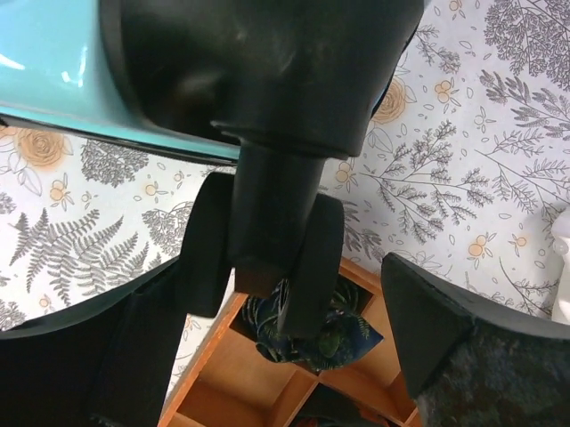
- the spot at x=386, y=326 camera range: 31.5 cm
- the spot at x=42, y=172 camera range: 29.3 cm
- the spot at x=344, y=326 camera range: 24.3 cm
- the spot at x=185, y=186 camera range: 29.8 cm
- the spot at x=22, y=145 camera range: 29.0 cm
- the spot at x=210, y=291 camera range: 11.6 cm
